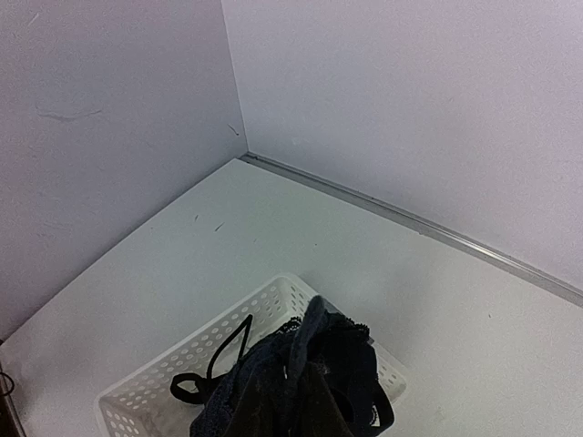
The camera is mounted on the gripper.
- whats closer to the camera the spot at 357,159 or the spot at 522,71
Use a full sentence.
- Between the spot at 357,159 and the spot at 522,71, the one that comes first in depth is the spot at 522,71.
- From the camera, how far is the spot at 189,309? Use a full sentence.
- From the viewpoint of this photo, the spot at 189,309 is 45.0 cm away.
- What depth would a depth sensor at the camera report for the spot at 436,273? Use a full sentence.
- As far as I can tell, the spot at 436,273 is 44.9 cm from the camera.
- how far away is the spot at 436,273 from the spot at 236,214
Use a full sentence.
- The spot at 236,214 and the spot at 436,273 are 37.8 cm apart.
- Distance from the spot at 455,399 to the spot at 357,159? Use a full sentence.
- A string stretched from the spot at 357,159 to the spot at 455,399 would measure 44.8 cm.
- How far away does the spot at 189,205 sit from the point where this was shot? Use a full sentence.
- The distance from the camera to the spot at 189,205 is 63.7 cm.
